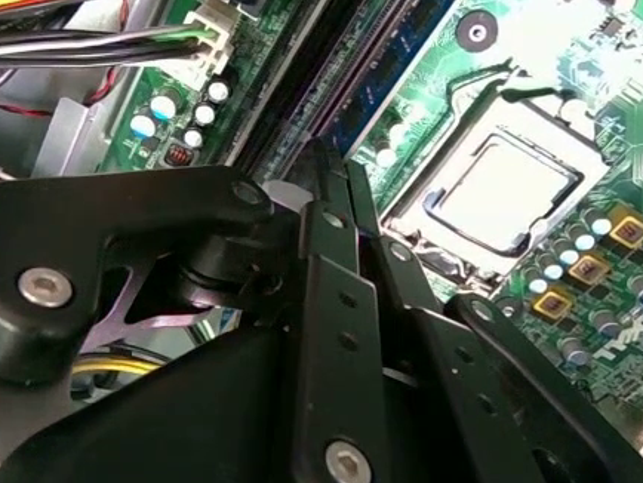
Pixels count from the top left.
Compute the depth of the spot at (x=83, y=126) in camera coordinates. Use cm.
19.5 centimeters

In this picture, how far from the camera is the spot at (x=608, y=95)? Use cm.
18.0 centimeters

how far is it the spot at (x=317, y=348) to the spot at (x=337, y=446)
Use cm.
1.6 centimeters

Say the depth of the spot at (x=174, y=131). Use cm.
18.3 centimeters

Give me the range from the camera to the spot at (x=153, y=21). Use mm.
174 millimeters

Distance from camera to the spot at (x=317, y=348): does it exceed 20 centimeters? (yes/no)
no

